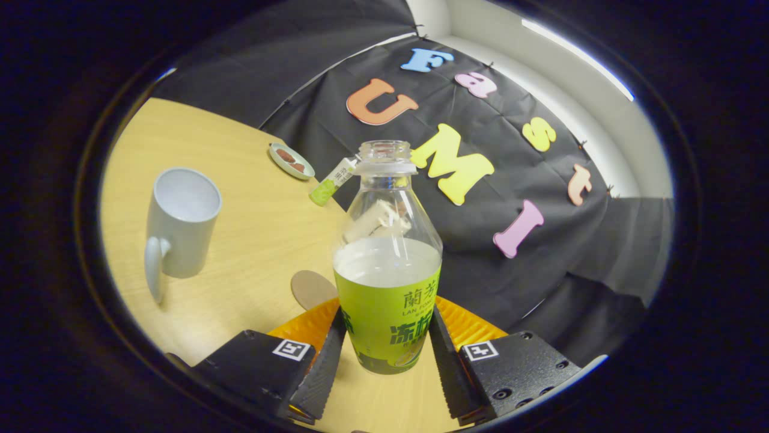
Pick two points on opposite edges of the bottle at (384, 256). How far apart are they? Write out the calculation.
Actual size ≈ 5.6 cm
Edge pixels: (334, 248), (440, 265)
Size in the image = √((440 - 334)² + (265 - 248)²) = 107 px
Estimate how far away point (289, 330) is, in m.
0.081
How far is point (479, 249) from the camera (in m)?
0.711
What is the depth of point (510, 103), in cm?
69.4
